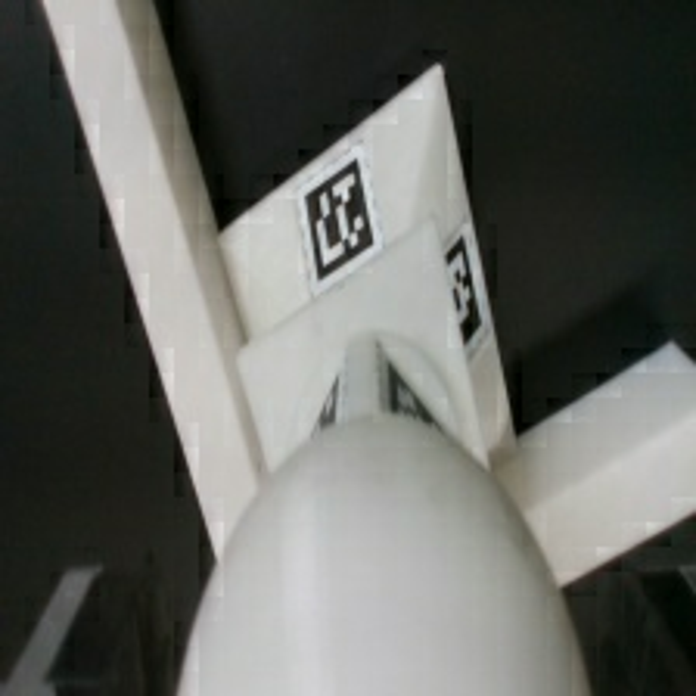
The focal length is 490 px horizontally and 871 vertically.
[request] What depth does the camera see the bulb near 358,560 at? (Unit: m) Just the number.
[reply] 0.045
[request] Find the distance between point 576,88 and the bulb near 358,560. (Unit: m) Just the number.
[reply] 0.160
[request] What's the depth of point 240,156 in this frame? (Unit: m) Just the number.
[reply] 0.178
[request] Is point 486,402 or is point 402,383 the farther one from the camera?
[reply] point 486,402
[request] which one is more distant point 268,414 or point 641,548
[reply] point 641,548
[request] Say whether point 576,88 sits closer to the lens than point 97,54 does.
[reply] No
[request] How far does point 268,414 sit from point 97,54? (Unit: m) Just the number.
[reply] 0.081
